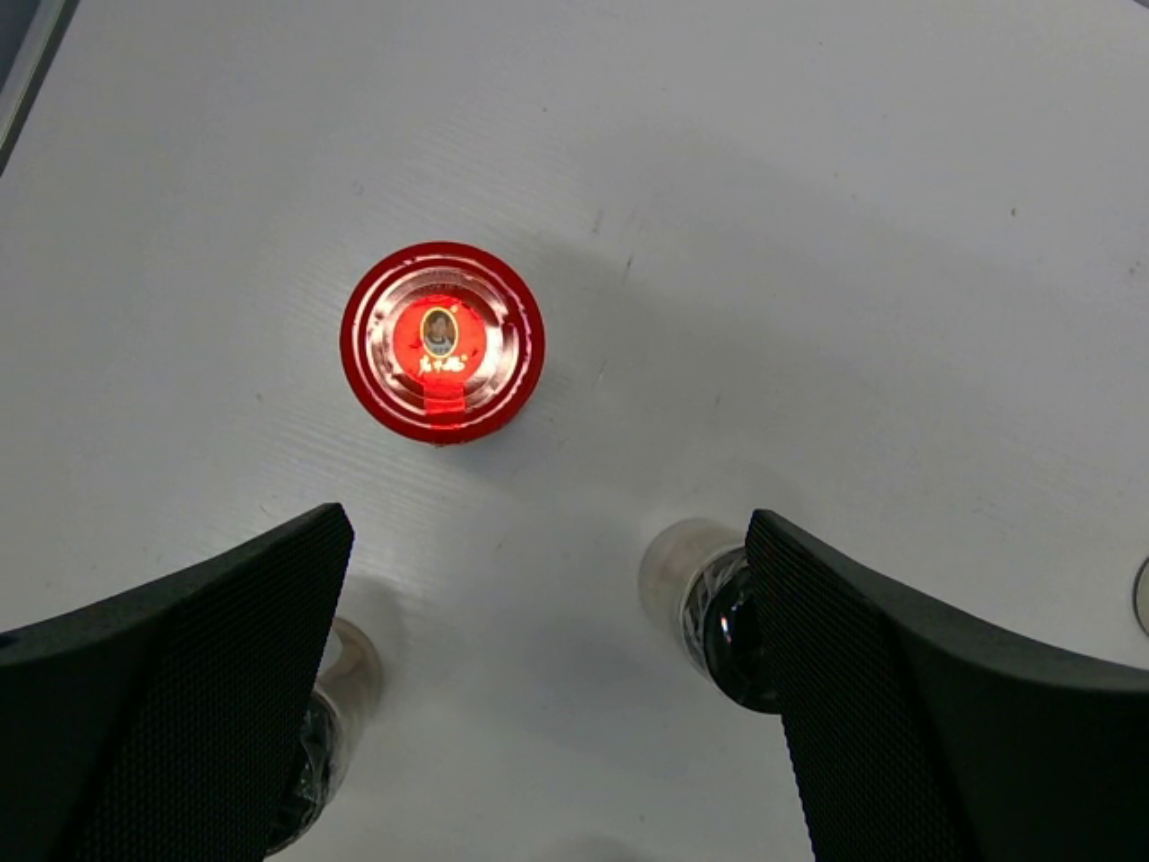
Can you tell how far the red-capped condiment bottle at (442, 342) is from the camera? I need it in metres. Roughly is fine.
~0.23 metres.

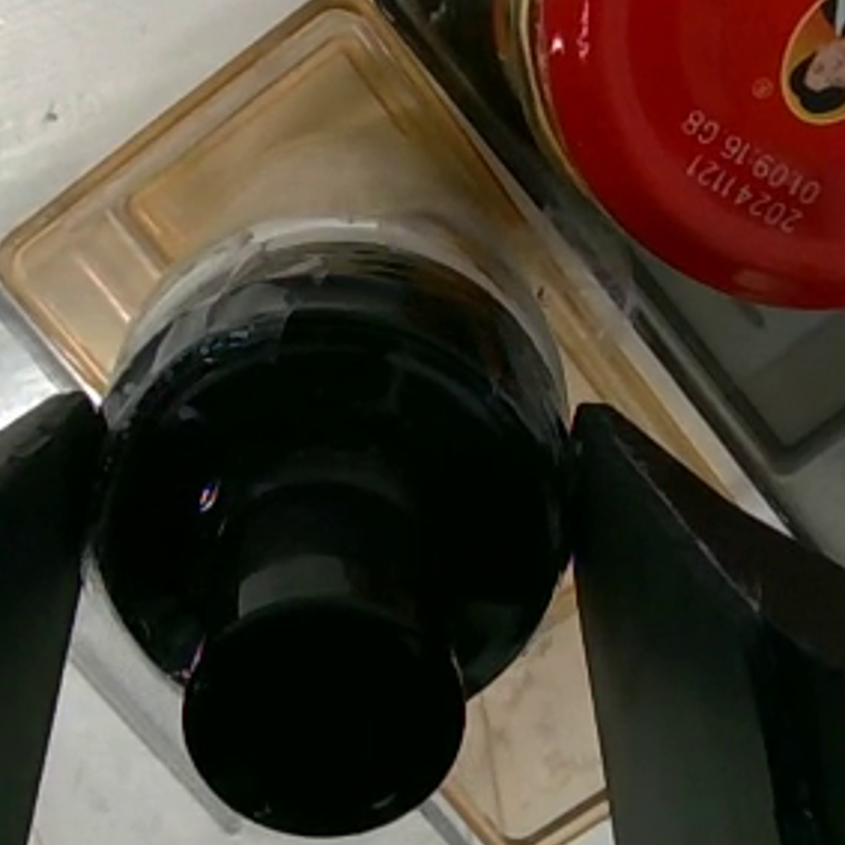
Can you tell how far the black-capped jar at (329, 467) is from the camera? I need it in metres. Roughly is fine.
~0.12 metres.

